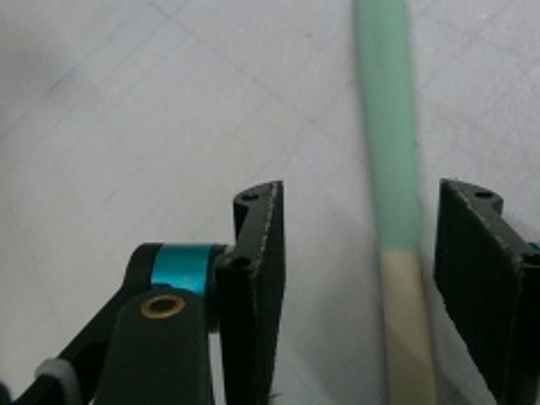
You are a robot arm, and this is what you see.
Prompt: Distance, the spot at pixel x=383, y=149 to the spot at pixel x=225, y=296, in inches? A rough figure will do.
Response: 3 in.

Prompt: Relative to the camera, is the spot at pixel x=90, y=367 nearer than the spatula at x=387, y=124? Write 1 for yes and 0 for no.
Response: 1

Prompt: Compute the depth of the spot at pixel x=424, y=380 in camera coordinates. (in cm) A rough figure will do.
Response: 10 cm.

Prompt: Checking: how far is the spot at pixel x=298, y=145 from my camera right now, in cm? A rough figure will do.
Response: 14 cm.

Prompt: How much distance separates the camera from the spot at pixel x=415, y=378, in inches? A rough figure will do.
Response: 4 in.

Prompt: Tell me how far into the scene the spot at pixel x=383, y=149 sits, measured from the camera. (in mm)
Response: 125 mm.

